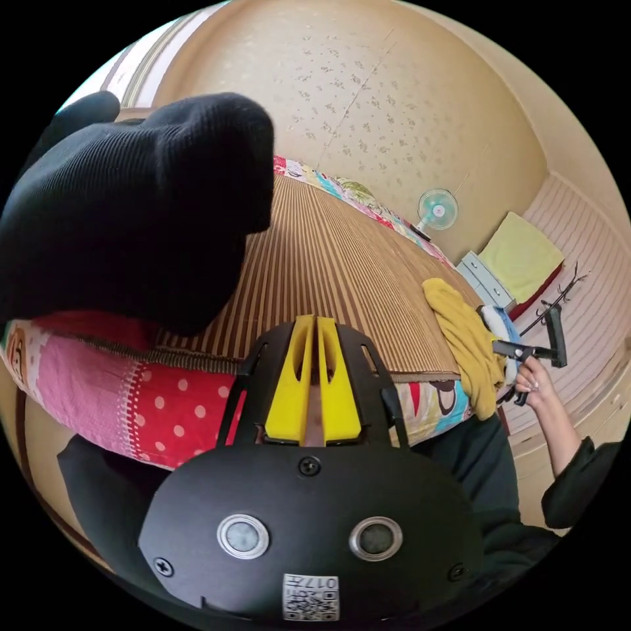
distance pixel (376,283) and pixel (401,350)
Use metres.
0.169 metres
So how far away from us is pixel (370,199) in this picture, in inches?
Pixel (370,199) sits about 52.9 inches away.
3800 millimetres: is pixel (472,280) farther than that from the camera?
no
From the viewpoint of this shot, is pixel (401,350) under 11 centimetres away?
no
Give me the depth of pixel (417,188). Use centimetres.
Its depth is about 154.5 centimetres.
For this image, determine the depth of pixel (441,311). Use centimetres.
Estimated at 40.8 centimetres.
